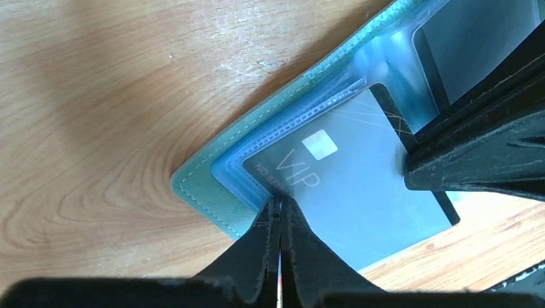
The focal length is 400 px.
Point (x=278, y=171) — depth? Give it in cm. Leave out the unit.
14.0
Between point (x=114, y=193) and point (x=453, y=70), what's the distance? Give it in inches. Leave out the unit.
5.0
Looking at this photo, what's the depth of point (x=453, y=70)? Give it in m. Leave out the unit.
0.146
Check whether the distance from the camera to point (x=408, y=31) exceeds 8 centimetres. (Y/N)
Y
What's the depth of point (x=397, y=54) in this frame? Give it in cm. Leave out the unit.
13.7
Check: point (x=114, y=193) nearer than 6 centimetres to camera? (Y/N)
N
